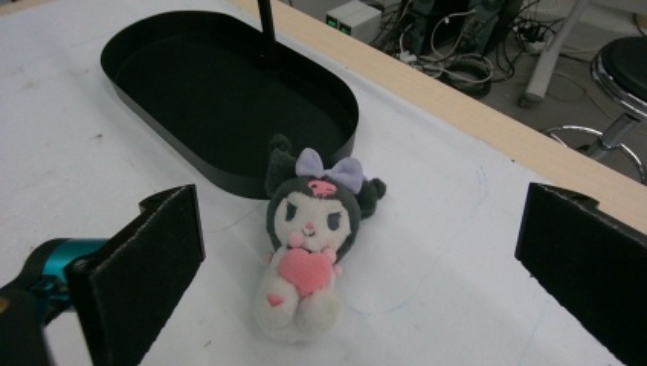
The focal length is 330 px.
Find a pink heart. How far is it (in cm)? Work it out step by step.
Pixel: (304, 267)
Edges: (289, 250), (324, 284)
Size in pixels = √((324 − 289)² + (284 − 250)²) = 49 px
Physical size ≈ 2.7 cm
Distance from the camera = focal length × physical size ÷ size in pixels = 330 × 2.7 ÷ 49 = 18.2 cm
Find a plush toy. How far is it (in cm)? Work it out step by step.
Pixel: (322, 200)
Edges: (275, 337), (327, 169)
Size in pixels = √((327 − 275)² + (337 − 169)²) = 176 px
Physical size ≈ 10.8 cm
Distance from the camera = focal length × physical size ÷ size in pixels = 330 × 10.8 ÷ 176 = 20.3 cm
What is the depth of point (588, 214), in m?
0.071
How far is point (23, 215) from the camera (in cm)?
25.6
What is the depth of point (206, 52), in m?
0.394
